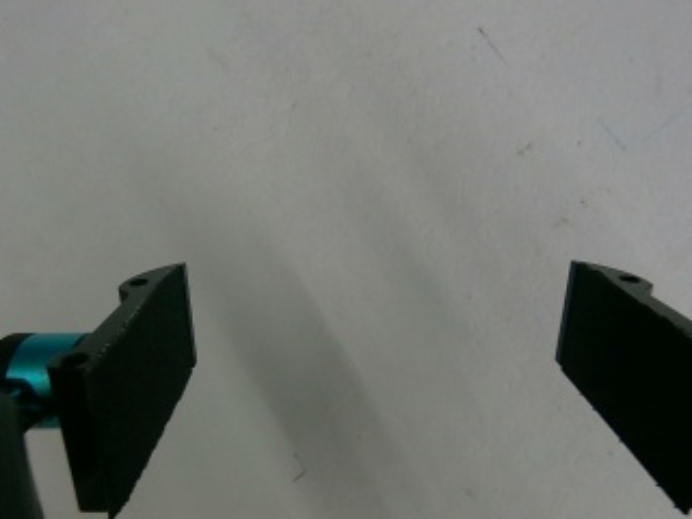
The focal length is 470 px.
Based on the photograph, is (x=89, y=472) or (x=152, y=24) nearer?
(x=89, y=472)

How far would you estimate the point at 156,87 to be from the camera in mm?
161

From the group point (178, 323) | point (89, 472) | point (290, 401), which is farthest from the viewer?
point (290, 401)

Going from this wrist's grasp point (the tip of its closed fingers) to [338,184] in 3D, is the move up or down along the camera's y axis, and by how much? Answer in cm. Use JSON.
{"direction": "up", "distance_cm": 3.2}

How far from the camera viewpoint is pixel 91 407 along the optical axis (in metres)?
0.062

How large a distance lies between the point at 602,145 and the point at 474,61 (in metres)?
0.053

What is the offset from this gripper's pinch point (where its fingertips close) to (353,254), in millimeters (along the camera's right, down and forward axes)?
(-2, -8, 45)

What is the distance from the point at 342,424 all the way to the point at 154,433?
0.081 m

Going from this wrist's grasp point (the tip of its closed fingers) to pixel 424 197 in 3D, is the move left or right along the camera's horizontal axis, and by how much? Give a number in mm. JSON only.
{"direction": "right", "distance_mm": 23}

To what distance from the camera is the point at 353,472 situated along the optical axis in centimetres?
14.9

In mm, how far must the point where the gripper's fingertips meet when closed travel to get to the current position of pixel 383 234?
49

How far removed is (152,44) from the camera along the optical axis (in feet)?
0.534

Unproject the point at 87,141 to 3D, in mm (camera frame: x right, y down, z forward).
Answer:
(-89, -41, 158)

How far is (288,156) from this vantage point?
0.160 meters

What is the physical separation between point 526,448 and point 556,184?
88 millimetres

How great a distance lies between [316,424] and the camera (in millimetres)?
150

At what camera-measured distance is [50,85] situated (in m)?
0.159

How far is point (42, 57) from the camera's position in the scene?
6.31 inches

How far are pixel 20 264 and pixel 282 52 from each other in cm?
11.5

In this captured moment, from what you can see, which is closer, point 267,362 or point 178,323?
point 178,323

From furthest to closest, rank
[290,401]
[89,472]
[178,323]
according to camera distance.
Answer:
[290,401], [178,323], [89,472]

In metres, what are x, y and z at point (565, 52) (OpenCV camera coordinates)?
(0.078, -0.073, 0.169)

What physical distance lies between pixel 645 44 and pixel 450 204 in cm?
9.2

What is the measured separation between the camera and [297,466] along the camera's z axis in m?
0.148

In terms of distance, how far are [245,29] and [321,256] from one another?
8.6 cm

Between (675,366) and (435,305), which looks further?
(435,305)

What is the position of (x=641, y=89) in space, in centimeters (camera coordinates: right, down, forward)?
(10.4, -6.0, 16.9)
